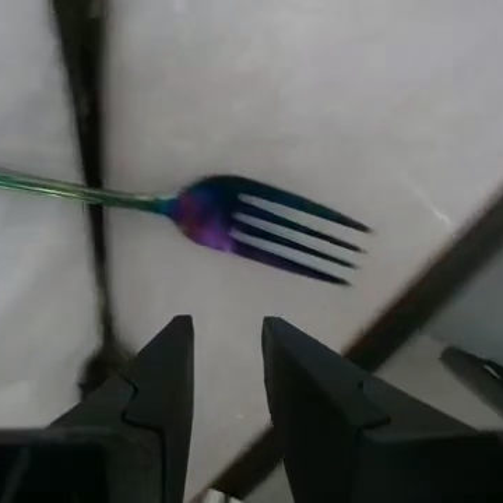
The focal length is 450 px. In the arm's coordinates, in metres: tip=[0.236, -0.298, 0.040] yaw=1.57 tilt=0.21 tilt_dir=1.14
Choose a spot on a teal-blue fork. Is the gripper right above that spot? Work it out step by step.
Teal-blue fork: pixel (268, 231)
Spot straight below the gripper: (194, 260)
Offset right in the image: about 0.024 m
Offset up in the image: about 0.009 m
Image right, in the arm's axes = (cos(yaw), sin(yaw)) = (cos(1.57), sin(1.57)) = (0.001, 1.000)
Image up, in the arm's axes = (-sin(yaw), cos(yaw)) = (-1.000, 0.001)
Move = offset right * image right + offset up * image up = 0.024 * (0.001, 1.000) + 0.009 * (-1.000, 0.001) = (-0.009, 0.024) m
New position = tip + move = (0.236, -0.298) + (-0.009, 0.024) = (0.227, -0.274) m
Length of the move = sqrt((-0.009)^2 + 0.024^2) = 0.026 m
Lined up (within 0.02 m)? 0.026 >= 0.02, so no
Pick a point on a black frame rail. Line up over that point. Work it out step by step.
Black frame rail: pixel (88, 137)
Spot straight below the gripper: (194, 260)
Offset right in the image: about -0.030 m
Offset up in the image: about 0.040 m
Image right, in the arm's axes = (cos(yaw), sin(yaw)) = (cos(1.57), sin(1.57)) = (0.001, 1.000)
Image up, in the arm's axes = (-sin(yaw), cos(yaw)) = (-1.000, 0.001)
Move = offset right * image right + offset up * image up = -0.030 * (0.001, 1.000) + 0.040 * (-1.000, 0.001) = (-0.040, -0.030) m
New position = tip + move = (0.236, -0.298) + (-0.040, -0.030) = (0.196, -0.328) m
Length of the move = sqrt((-0.040)^2 + (-0.030)^2) = 0.050 m
Lined up before moving (within 0.02 m)? 0.050 >= 0.02, so no
